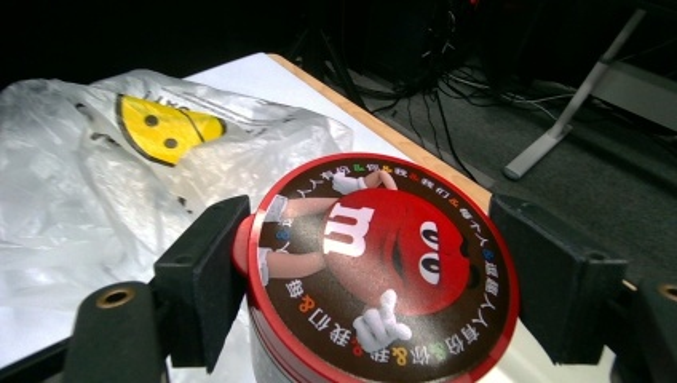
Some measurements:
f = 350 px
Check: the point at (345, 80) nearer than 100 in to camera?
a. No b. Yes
b.
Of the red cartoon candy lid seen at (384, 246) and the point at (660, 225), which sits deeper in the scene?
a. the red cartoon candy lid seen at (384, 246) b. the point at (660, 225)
b.
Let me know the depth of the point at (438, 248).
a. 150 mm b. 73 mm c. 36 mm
b.
